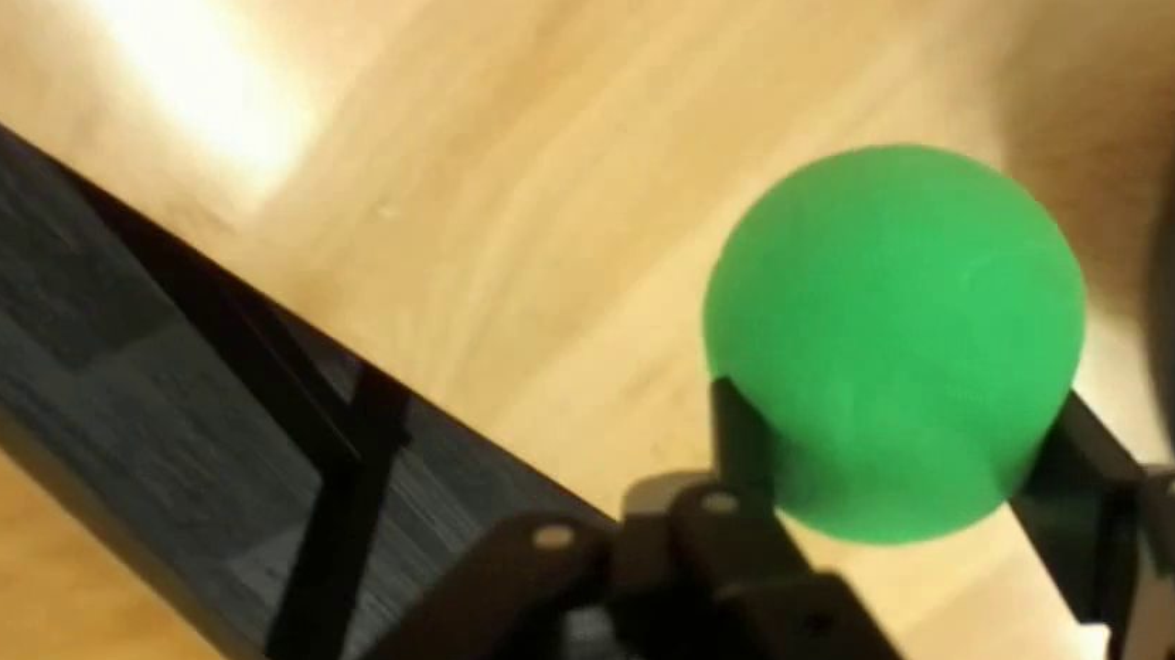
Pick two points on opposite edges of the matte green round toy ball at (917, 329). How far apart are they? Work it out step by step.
Physical size ≈ 5.0 cm
Edge pixels: (759, 410), (1069, 252)
Apparent size = √((1069 − 759)² + (410 − 252)²) = 348 px
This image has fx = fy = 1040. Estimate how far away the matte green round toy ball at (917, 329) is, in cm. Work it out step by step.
Distance from the camera = focal length × physical size ÷ apparent size = 1040 × 5.0 ÷ 348 = 14.9 cm
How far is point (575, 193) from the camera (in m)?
0.27
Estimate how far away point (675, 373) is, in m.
0.30
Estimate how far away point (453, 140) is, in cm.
26.6
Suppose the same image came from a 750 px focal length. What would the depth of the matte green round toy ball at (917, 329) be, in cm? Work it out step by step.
Distance from the camera = focal length × physical size ÷ apparent size = 750 × 5.0 ÷ 348 = 10.8 cm
